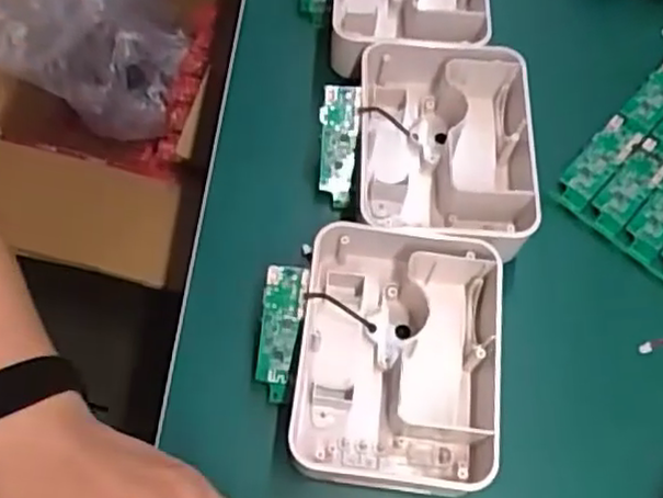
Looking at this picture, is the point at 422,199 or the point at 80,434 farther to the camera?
the point at 422,199

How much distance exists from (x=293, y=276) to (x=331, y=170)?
85mm

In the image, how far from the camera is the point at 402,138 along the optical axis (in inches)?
17.95

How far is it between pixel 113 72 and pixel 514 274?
72.5 cm

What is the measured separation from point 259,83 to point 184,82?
0.469m

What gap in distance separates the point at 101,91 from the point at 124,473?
0.783 metres

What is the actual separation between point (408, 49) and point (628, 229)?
170 millimetres

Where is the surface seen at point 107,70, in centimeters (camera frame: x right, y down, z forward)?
(-29.9, -23.8, 96.9)

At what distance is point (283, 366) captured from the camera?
383 millimetres

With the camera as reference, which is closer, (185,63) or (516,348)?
(516,348)

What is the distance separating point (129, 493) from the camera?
0.298 m

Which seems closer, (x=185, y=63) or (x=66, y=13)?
(x=66, y=13)

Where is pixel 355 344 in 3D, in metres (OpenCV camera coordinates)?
(0.013, 0.052, 0.398)

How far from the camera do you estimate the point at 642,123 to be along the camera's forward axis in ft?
1.574

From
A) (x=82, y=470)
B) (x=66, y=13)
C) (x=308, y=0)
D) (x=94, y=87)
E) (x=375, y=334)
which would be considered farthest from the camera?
(x=94, y=87)

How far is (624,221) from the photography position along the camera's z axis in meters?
0.446

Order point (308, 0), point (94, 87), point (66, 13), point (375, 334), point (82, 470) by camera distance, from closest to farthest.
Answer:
point (82, 470) → point (375, 334) → point (308, 0) → point (66, 13) → point (94, 87)

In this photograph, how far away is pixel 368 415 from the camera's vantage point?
0.386 m

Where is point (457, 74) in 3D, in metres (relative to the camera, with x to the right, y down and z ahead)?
(0.077, -0.107, 0.449)

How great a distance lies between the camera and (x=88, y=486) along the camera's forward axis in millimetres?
297

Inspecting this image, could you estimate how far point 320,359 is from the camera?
39.5 centimetres

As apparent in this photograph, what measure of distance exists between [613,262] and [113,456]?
299mm

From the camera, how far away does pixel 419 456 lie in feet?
1.235
